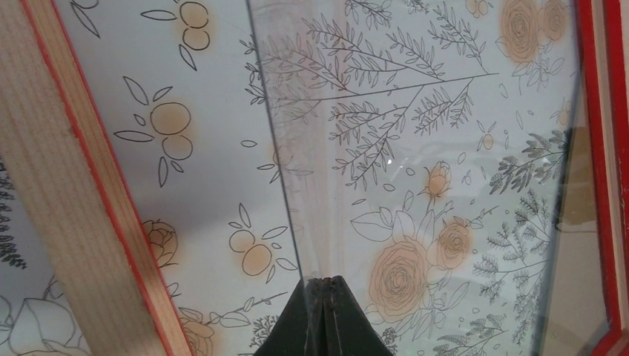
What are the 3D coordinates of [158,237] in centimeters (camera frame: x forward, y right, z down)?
(10.9, -5.4, 2.1)

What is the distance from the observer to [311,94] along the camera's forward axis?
0.13 m

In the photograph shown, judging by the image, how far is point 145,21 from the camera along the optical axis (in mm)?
103

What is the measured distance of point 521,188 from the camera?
209mm

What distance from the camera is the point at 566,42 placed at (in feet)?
0.74

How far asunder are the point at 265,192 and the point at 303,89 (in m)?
0.04

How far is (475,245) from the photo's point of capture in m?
0.19

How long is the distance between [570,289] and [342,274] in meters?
0.21

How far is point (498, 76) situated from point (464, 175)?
6.5 cm

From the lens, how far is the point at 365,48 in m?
0.14

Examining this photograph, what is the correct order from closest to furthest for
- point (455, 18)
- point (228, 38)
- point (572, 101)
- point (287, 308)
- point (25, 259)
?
point (287, 308)
point (25, 259)
point (228, 38)
point (455, 18)
point (572, 101)

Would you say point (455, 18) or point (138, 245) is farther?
point (455, 18)

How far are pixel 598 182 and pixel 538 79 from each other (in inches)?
4.03

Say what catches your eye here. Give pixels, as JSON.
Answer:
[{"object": "glossy clear pane", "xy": [445, 148]}]

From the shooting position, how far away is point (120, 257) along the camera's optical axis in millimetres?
102

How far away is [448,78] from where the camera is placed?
171 mm

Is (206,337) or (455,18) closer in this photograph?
(206,337)

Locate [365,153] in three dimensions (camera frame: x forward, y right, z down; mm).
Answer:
(148, 23, -11)
